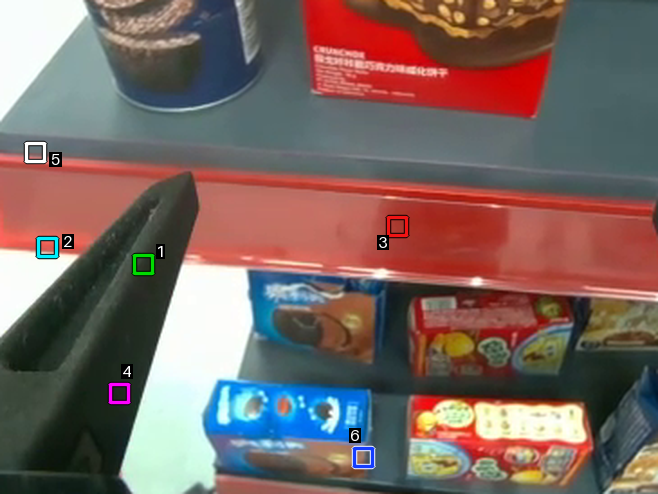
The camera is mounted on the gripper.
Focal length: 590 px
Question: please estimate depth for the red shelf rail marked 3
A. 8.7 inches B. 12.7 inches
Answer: A

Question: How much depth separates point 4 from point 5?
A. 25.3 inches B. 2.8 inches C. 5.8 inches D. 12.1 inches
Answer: C

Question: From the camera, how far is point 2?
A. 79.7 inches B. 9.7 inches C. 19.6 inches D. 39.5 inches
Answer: B

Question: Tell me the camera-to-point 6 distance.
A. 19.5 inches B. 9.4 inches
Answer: A

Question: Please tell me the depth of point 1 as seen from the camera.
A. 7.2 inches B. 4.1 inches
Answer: B

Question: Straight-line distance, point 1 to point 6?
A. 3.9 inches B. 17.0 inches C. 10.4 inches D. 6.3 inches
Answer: B

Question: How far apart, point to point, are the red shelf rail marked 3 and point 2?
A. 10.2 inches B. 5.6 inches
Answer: B

